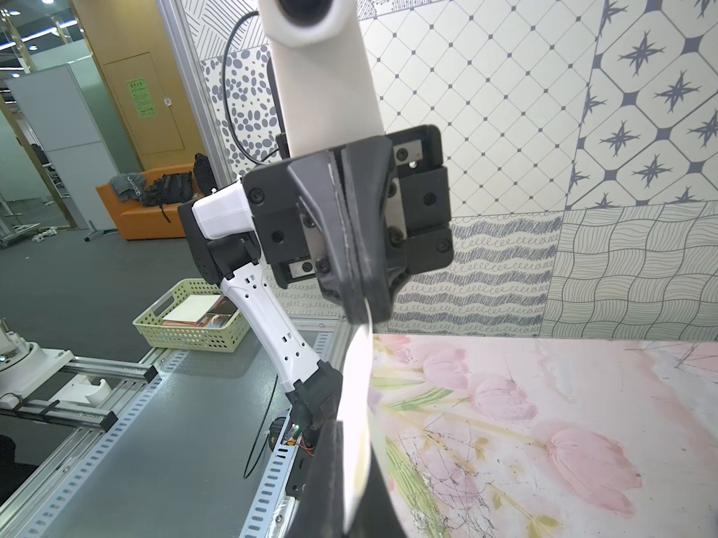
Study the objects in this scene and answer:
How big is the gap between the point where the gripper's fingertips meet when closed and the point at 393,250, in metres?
0.07

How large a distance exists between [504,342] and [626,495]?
284 mm

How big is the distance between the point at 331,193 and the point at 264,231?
0.06m

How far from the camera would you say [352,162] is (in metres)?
0.12

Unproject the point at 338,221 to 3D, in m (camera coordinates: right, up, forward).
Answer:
(-0.007, 0.015, 0.098)

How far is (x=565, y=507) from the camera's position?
1.422 feet

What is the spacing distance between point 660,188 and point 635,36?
24.0 cm

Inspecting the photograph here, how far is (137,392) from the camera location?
0.68 m

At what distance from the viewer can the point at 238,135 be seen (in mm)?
634

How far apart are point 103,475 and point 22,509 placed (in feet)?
0.41

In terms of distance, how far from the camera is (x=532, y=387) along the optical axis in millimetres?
588

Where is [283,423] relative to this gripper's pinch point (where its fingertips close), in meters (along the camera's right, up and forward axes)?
(-0.142, -0.228, 0.482)

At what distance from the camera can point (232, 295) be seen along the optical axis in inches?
17.93

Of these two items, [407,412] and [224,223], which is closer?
[224,223]

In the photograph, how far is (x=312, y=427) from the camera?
47.5cm

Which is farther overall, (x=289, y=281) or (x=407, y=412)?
(x=407, y=412)

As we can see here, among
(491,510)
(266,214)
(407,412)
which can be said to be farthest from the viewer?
(407,412)

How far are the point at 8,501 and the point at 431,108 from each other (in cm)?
100.8

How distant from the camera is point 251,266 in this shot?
47.2cm

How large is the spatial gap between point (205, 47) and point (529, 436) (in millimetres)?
874

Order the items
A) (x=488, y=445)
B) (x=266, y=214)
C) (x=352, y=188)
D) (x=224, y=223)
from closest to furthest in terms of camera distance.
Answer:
(x=352, y=188), (x=266, y=214), (x=224, y=223), (x=488, y=445)

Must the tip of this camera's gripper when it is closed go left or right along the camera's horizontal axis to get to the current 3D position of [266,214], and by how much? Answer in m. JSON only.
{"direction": "left", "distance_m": 0.043}

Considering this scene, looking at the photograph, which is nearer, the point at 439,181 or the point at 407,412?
the point at 439,181

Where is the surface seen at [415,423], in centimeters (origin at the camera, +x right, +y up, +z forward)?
(10.0, -25.8, 55.3)

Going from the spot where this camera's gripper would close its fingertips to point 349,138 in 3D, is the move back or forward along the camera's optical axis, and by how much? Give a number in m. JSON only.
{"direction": "forward", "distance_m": 0.047}

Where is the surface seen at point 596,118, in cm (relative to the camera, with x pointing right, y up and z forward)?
(39.0, 23.2, 51.8)

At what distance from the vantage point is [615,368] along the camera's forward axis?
1.964ft
